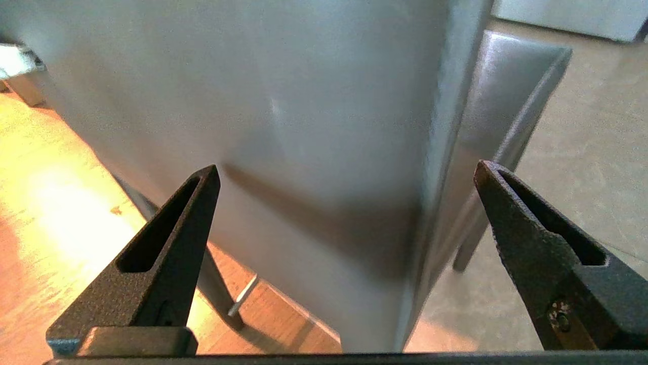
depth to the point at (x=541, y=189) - 37 in
